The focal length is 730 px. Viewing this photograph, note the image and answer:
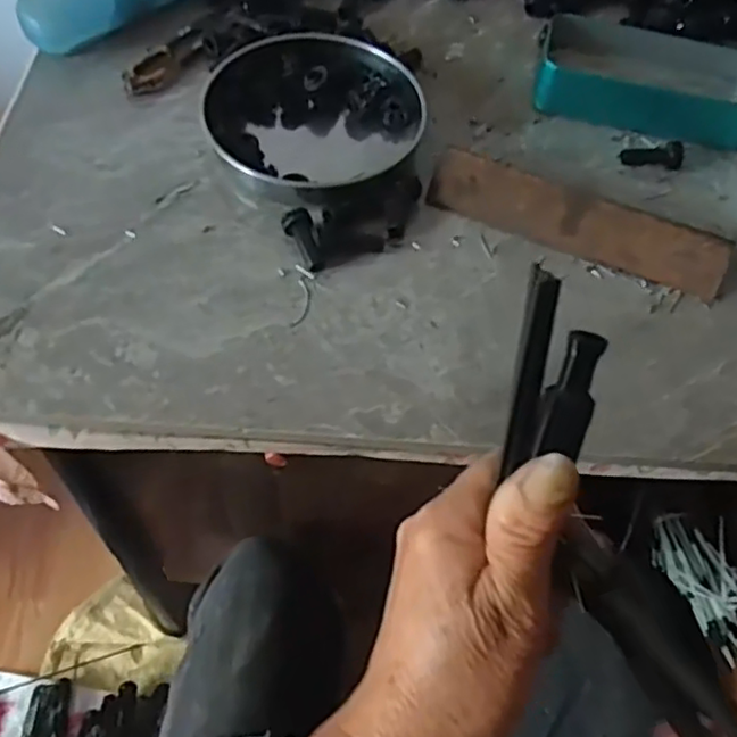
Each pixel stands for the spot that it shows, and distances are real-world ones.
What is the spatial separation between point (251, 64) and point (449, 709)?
42.0 cm

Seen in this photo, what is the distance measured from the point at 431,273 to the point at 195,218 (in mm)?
147

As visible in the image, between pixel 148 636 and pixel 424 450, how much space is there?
77.3 cm

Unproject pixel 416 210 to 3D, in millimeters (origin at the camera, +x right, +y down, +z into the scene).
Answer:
(30, -99, 455)

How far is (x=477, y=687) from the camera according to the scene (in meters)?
0.233

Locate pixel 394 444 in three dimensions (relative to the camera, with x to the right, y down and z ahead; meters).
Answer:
(0.013, 0.039, 0.370)

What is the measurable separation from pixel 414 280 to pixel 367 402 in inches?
3.53

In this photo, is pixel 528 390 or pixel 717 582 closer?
pixel 528 390

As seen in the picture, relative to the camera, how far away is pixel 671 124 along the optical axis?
512 millimetres

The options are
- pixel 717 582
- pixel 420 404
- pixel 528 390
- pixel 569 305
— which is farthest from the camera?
pixel 717 582

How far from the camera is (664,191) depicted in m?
0.480

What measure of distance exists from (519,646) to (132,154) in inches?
15.13

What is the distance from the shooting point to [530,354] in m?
0.225

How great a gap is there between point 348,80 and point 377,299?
0.176 metres

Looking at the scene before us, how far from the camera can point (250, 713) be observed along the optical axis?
0.472 m

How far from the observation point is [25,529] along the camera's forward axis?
1.095m

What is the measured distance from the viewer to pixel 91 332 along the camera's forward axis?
1.284ft

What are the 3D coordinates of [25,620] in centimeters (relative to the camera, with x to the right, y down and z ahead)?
(-49.5, 36.4, 104.9)

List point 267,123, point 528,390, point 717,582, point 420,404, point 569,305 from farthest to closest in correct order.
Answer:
1. point 717,582
2. point 267,123
3. point 569,305
4. point 420,404
5. point 528,390

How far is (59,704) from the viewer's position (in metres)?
0.959

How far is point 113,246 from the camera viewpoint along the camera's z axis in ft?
1.392

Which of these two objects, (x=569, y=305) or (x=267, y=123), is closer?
(x=569, y=305)

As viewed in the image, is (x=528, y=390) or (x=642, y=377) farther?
(x=642, y=377)
